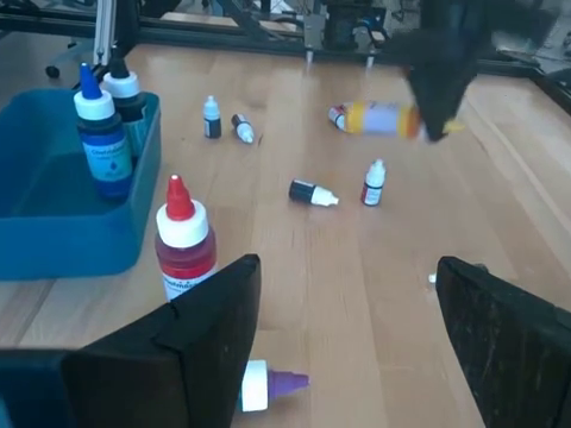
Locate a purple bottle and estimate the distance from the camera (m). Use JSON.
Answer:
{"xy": [274, 383], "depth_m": 0.218}

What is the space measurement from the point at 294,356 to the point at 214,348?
0.624 feet

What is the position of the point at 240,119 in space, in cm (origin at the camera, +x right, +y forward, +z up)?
(-5.2, 45.9, 11.2)

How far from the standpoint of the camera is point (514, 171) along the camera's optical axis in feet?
1.461

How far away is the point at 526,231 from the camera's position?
1.192 ft

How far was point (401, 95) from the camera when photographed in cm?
58.8

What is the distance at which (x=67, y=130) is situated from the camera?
0.403 meters

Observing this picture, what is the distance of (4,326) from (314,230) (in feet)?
0.775

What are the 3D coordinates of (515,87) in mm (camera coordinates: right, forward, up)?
(412, 650, 227)

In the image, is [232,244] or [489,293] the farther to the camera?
[232,244]

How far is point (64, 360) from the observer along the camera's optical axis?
38 mm

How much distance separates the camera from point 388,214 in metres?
0.370

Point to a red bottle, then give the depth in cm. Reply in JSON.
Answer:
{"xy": [182, 243], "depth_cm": 21.5}

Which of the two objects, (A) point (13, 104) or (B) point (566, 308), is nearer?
(B) point (566, 308)

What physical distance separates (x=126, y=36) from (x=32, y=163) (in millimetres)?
374

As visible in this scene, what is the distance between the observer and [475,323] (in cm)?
8.1

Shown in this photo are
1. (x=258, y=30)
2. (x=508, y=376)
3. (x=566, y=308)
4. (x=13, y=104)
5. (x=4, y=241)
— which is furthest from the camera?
(x=258, y=30)

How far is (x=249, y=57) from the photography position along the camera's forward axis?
0.657 metres

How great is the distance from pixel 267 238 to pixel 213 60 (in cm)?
41.8
